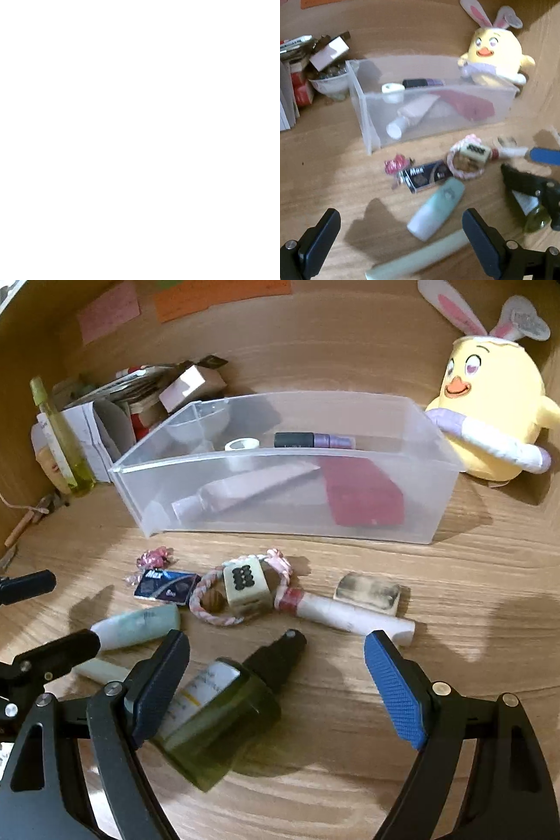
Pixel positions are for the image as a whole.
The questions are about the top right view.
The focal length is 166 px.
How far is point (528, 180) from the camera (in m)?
0.109
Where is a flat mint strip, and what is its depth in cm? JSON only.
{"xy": [418, 259], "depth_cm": 11.2}
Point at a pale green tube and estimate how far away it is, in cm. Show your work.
Position in the image: (436, 210)
Edges: (427, 199), (448, 218)
Size in the image = √((448 - 427)² + (218 - 199)²) = 28 px
Physical size ≈ 2.5 cm
Distance from the camera = focal length · physical size / size in the image = 166 · 2.5 / 28 = 14.8 cm
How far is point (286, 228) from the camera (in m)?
0.132
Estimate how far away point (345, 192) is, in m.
0.165
